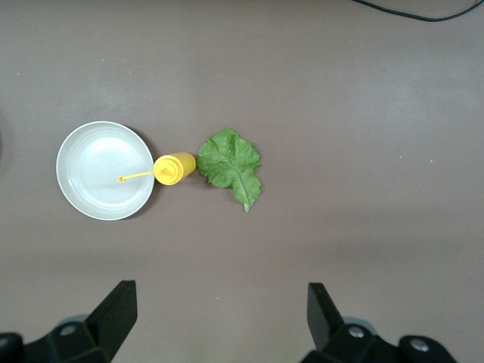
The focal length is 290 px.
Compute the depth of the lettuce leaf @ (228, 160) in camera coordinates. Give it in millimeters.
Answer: 586 millimeters
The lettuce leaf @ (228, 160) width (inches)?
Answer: 5.6 inches
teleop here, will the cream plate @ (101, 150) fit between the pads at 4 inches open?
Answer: No
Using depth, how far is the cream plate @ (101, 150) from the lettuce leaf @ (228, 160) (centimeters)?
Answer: 25.9 centimeters
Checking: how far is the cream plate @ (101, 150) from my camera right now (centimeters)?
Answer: 59.3 centimeters
